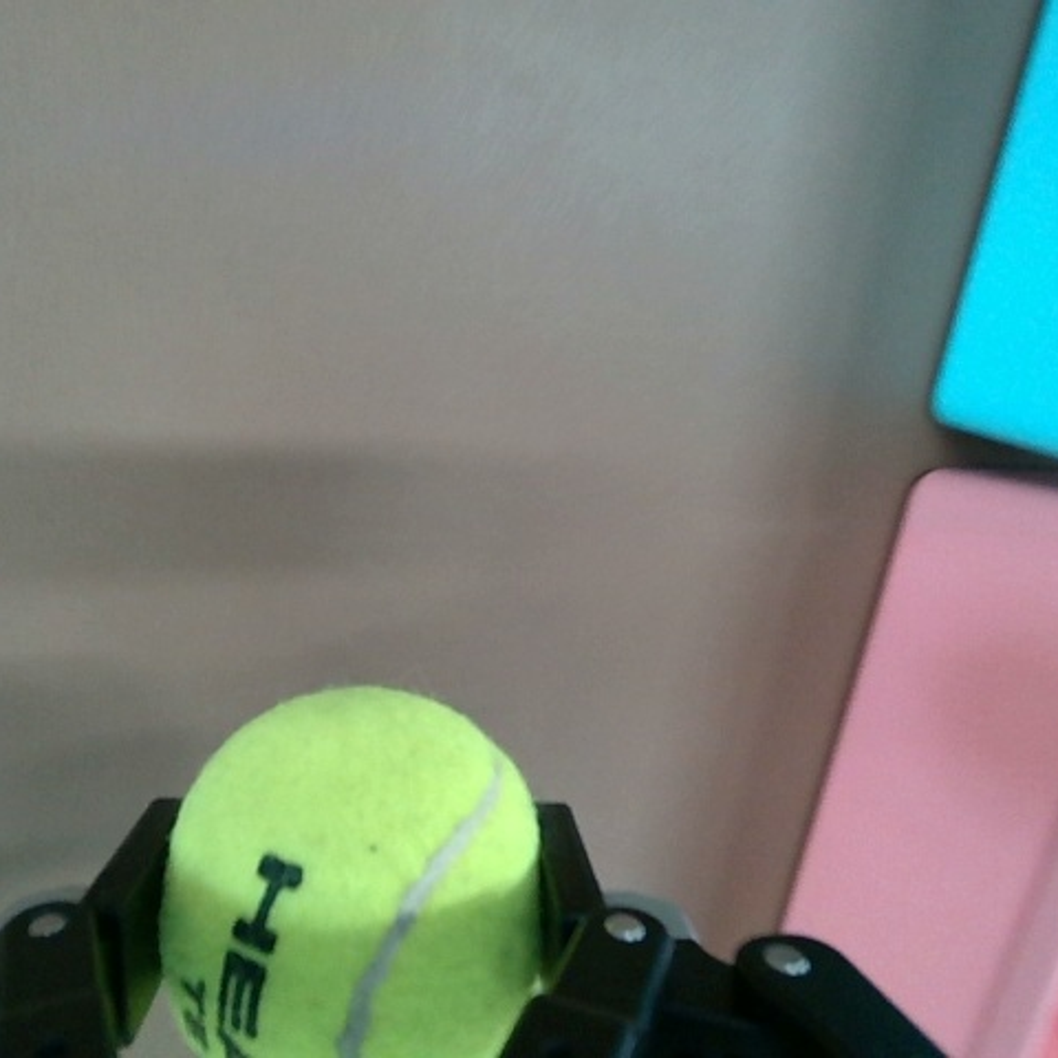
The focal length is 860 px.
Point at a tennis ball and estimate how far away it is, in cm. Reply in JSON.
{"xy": [351, 871], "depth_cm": 11.6}
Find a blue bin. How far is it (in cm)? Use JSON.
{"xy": [1056, 243], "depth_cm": 27.4}
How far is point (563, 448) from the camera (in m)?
0.234
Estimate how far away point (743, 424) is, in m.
0.264
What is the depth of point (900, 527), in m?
0.323
